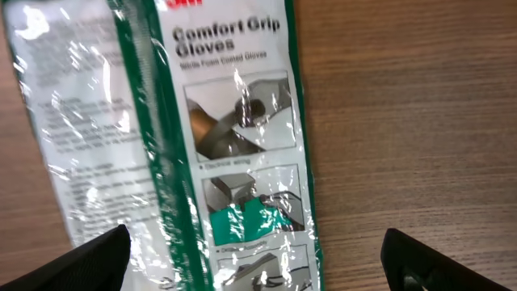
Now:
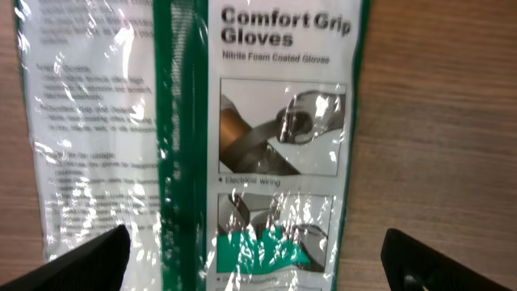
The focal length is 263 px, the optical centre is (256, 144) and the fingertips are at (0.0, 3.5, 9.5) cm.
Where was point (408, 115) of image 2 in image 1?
[349, 84]
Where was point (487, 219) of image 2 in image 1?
[440, 161]
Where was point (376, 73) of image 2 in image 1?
[313, 55]
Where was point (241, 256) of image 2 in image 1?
[232, 228]
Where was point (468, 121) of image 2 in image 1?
[403, 80]
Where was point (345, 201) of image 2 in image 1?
[308, 167]
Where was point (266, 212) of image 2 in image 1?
[245, 187]
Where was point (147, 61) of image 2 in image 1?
[123, 84]
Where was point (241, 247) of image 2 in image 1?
[230, 221]
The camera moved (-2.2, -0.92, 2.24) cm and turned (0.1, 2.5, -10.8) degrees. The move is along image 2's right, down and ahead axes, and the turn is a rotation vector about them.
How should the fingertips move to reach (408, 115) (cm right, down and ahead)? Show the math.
In image 1: (349, 84)
Lens distortion: small
With the camera's turn undone = (349, 84) rotated by (-0.1, -2.5, 10.8) degrees = (346, 103)
Disparity in x = 346 − 408 = -62 px
Pixels from centre = 346 − 256 = 90 px
Depth = (focal length × move right − pixels from centre × move ahead) / disparity = (263 × (-2.2) − 90 × 2.24) / (-62) = (-578.6 − 201.6) / (-62) = -780.2 / (-62) = 12.6 cm
Right of the camera = (x − centre x) × depth / focal length = (408 − 256) × 12.6 / 263 = 7.3 cm
Down from the camera = (y − centre y) × depth / focal length = (115 − 144) × 12.6 / 263 = -1.4 cm
Offset = (right, down, depth) − fingertips = (7.3, -1.4, 12.6) − (0.0, 3.5, 9.5) = (7.3, -4.9, 3.1) cm
Is that point where the fingertips would close? no
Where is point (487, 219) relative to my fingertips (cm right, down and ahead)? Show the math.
In image 1: (440, 161)
Lens distortion: small
With the camera's turn undone = (440, 161) rotated by (-0.1, -2.5, 10.8) degrees = (417, 193)
Disparity in x = 417 − 487 = -70 px
Pixels from centre = 417 − 256 = 161 px
Depth = (focal length × move right − pixels from centre × move ahead) / disparity = (263 × (-2.2) − 161 × 2.24) / (-70) = (-578.6 − 360.64) / (-70) = -939.24 / (-70) = 13.4 cm
Right of the camera ≈ 11.9 cm
Down from the camera ≈ 3.9 cm
Offset = (right, down, depth) − fingertips = (11.9, 3.9, 13.4) − (0.0, 3.5, 9.5) = (11.9, 0.4, 3.9) cm
Is that point where the fingertips would close? no
